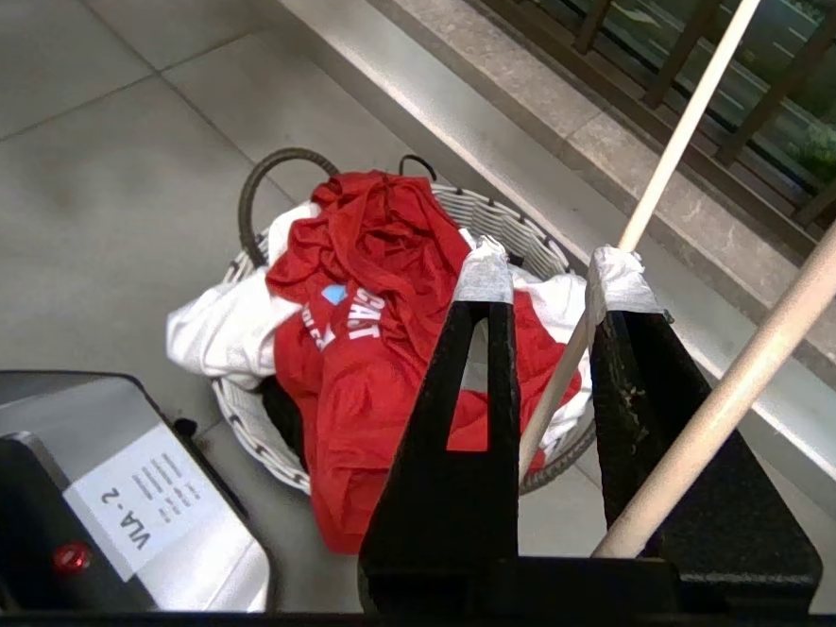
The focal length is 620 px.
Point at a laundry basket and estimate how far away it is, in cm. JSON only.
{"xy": [480, 214], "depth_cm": 70.8}
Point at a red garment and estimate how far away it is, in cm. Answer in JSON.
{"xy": [366, 266], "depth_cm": 55.3}
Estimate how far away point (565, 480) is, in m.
0.901
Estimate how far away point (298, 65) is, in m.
1.148
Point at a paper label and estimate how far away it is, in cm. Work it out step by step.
Position in the image: (144, 496)
Edges: (112, 457), (174, 541)
Size in pixels = sqrt((174 - 112)^2 + (541 - 457)^2) = 104 px
True size ≈ 9.9 cm
Depth = focal length * true size / size in pixels = 620 * 9.9 / 104 = 59.0 cm
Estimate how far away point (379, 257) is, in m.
0.581
